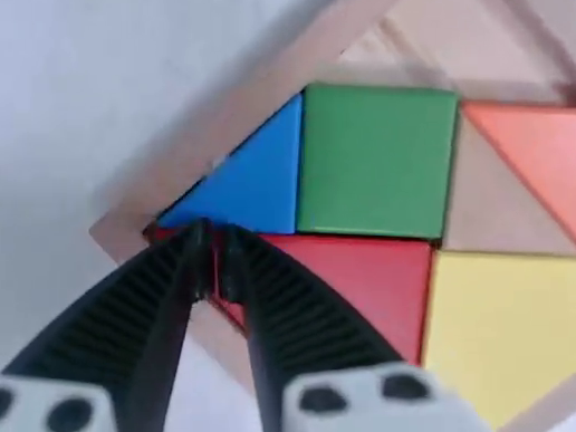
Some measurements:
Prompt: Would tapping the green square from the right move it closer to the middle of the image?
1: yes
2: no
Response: 1

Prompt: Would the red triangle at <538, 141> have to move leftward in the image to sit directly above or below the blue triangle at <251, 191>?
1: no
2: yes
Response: 2

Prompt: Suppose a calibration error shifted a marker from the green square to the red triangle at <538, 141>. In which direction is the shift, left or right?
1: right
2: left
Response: 1

